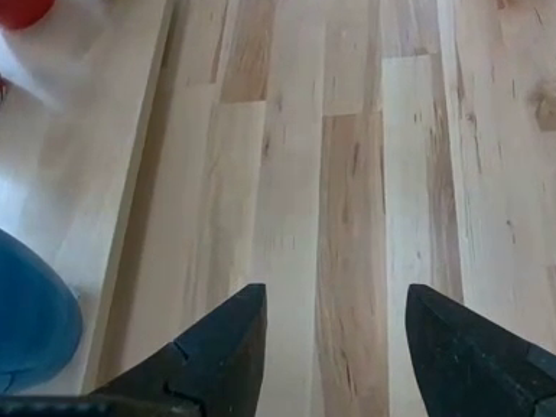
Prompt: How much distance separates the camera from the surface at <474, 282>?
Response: The camera is 26.9 cm from the surface at <474, 282>.

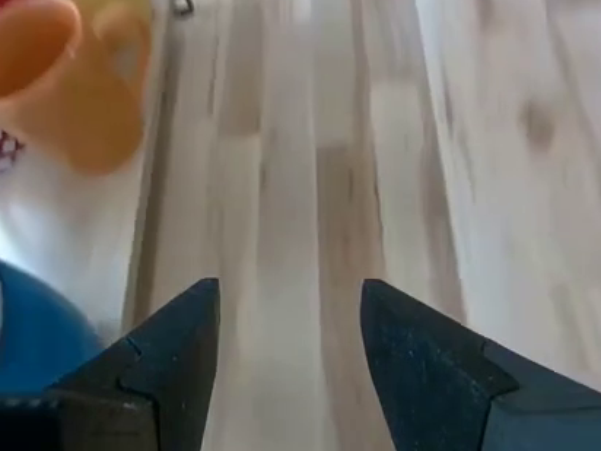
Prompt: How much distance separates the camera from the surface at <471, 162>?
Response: The camera is 33.4 cm from the surface at <471, 162>.

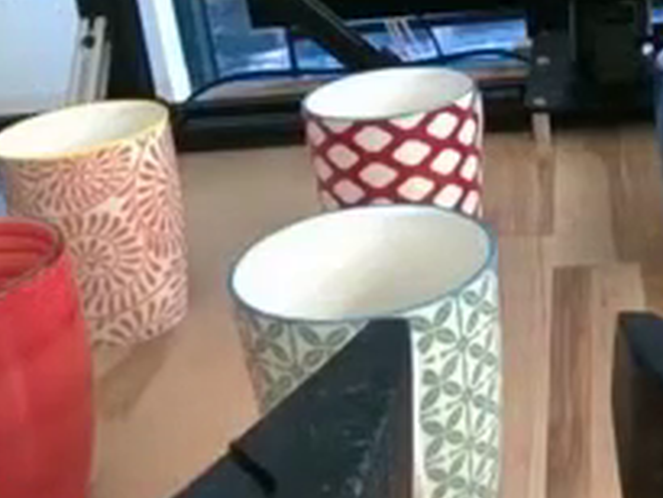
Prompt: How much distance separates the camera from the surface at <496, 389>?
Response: The camera is 33.5 cm from the surface at <496, 389>.

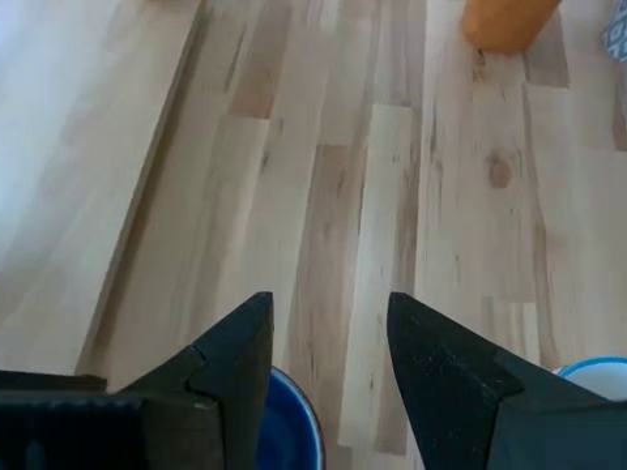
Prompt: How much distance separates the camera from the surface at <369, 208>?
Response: The camera is 33.9 cm from the surface at <369, 208>.

